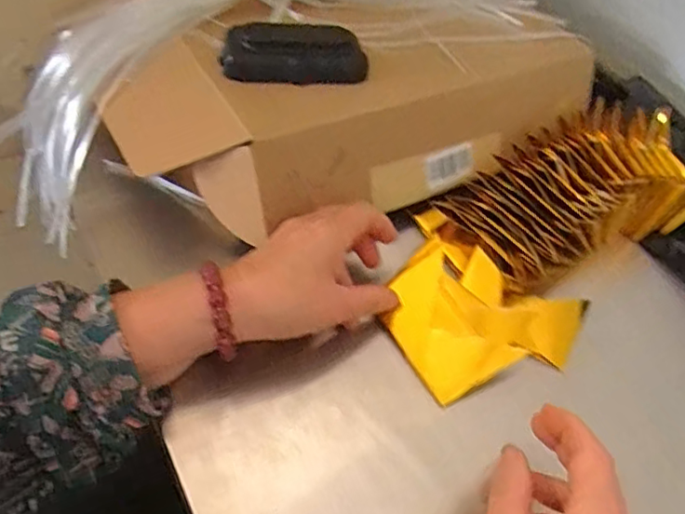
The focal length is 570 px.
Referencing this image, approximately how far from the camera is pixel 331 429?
0.361m

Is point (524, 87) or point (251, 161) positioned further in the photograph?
point (524, 87)

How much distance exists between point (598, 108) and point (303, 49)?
10.89 inches

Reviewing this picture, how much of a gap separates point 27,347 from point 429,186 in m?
0.316

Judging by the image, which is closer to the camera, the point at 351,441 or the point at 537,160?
the point at 351,441

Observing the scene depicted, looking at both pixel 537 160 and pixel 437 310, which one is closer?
pixel 437 310

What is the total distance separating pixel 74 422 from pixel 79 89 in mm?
258

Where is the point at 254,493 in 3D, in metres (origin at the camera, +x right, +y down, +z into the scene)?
(-0.052, 0.139, 0.334)

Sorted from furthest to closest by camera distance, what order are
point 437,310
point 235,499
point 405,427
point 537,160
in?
point 537,160
point 437,310
point 405,427
point 235,499

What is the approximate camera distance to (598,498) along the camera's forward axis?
0.276 meters

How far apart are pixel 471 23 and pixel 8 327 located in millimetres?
435

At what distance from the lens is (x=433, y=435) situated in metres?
0.373

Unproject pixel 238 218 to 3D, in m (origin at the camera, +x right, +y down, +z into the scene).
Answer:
(-0.078, -0.029, 0.426)

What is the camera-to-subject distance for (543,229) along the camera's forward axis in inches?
18.22

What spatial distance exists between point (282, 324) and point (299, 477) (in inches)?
3.61

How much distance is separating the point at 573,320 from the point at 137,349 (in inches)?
12.54

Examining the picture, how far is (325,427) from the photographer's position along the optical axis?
36.1cm

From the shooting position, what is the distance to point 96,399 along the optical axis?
1.068 ft

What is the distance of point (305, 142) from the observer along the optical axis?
1.322 feet

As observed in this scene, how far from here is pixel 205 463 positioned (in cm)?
33.6

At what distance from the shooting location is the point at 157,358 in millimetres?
334

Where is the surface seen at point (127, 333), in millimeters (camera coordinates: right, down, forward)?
(-123, 44, 326)

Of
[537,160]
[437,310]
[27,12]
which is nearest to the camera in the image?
[437,310]
